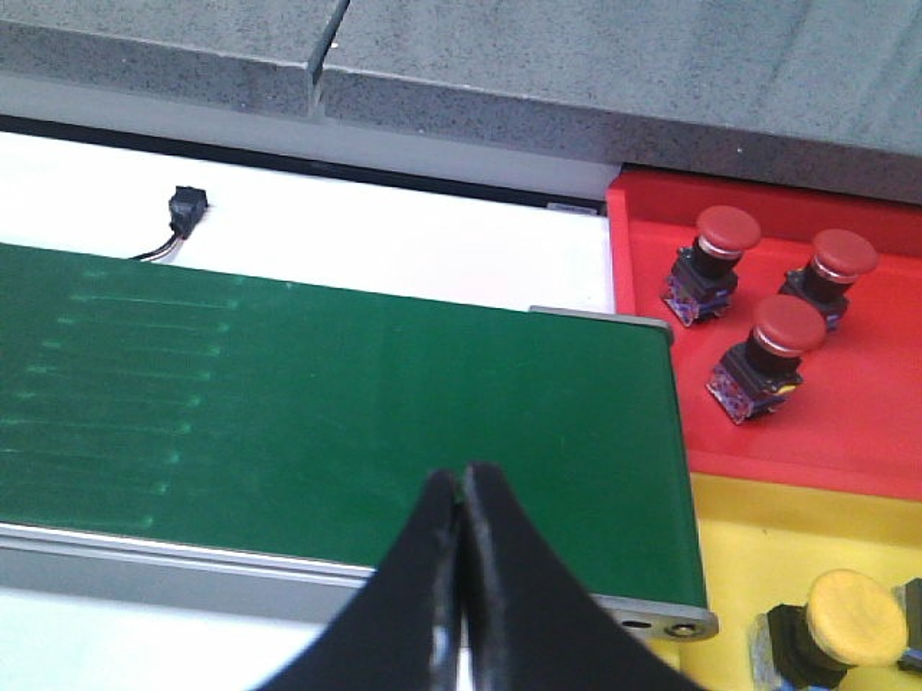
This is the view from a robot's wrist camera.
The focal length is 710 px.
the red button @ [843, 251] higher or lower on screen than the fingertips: Higher.
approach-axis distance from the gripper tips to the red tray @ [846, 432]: 283 mm.
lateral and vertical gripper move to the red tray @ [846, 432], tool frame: Right: 228 mm, then down: 137 mm.
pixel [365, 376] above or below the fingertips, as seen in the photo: Above.
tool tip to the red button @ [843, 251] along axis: 315 mm.
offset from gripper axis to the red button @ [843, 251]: Right: 223 mm, then down: 34 mm.
